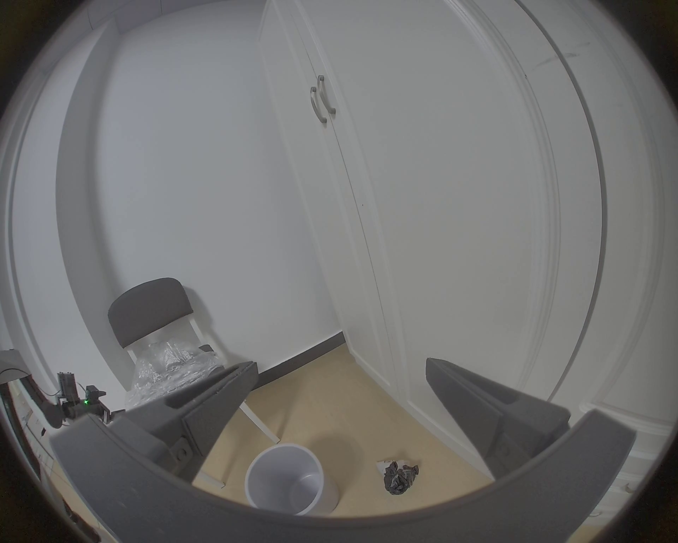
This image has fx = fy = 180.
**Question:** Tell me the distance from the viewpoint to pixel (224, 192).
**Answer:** 0.742 metres

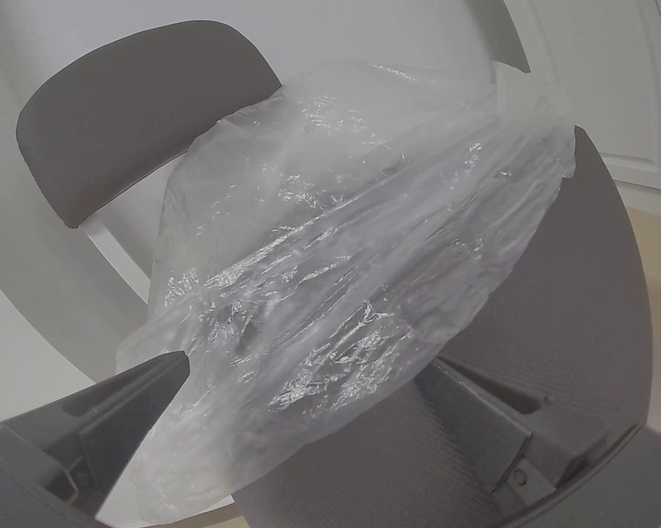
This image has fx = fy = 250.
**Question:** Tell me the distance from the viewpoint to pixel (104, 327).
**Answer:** 0.245 metres

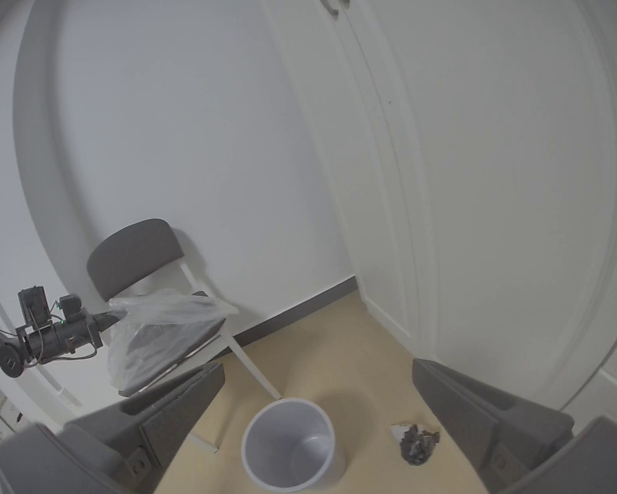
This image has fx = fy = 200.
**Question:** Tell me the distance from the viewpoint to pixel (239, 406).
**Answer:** 0.678 metres

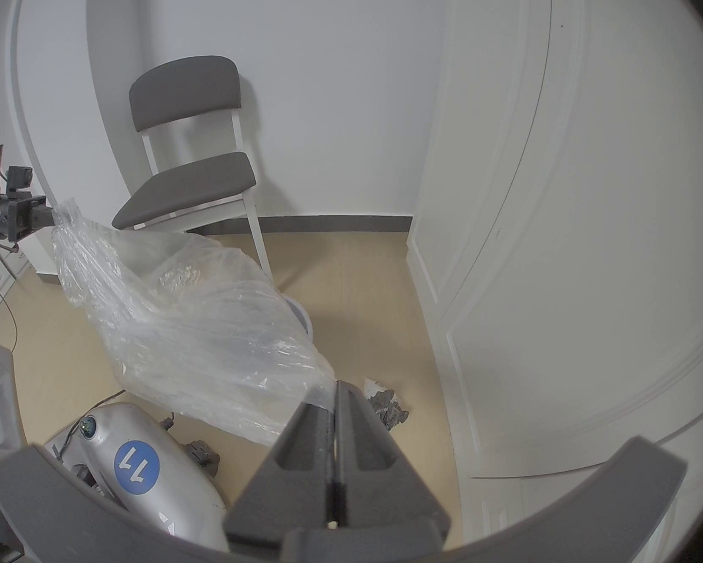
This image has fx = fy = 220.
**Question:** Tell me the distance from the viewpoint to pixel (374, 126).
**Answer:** 0.722 metres

